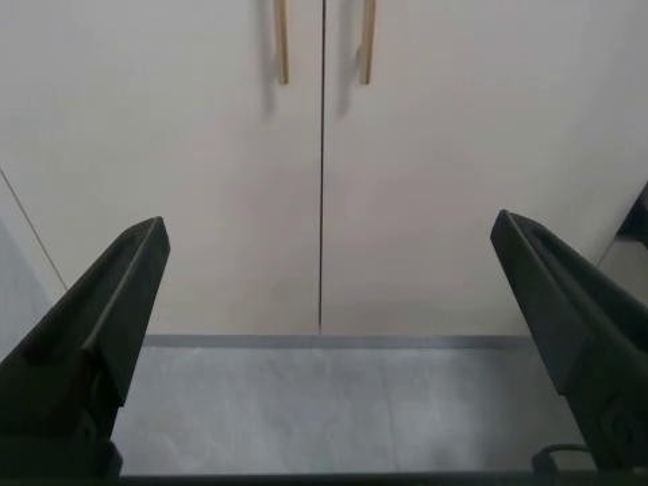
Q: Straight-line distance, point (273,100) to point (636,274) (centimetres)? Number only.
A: 61.0
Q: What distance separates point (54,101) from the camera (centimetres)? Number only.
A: 48.1
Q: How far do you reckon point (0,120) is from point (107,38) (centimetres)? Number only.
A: 18.1
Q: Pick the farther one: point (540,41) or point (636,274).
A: point (636,274)
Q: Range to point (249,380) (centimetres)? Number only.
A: 85.5
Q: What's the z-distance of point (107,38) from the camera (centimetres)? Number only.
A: 43.8
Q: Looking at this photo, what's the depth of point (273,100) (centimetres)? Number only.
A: 49.1
